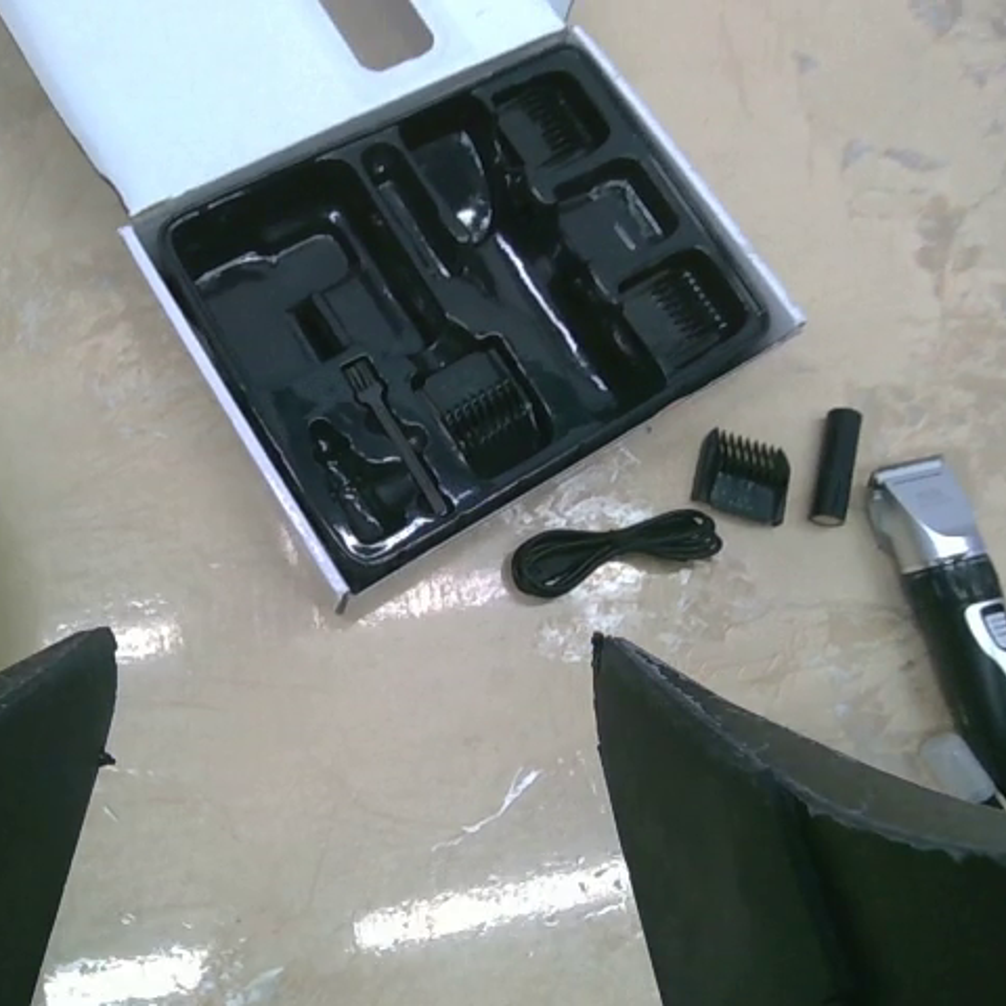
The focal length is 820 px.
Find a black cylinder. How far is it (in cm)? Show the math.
Position in the image: (841, 420)
Endpoints: (827, 525), (846, 409)
Size in pixels = sqrt((846 - 827)^2 + (525 - 409)^2) = 118 px
True size: about 6.8 cm
Depth = focal length * true size / size in pixels = 820 * 6.8 / 118 = 47.3 cm
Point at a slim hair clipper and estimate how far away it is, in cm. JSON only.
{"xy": [921, 514], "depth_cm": 42.1}
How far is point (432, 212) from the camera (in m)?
0.413
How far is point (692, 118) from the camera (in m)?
0.510
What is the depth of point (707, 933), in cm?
9.4
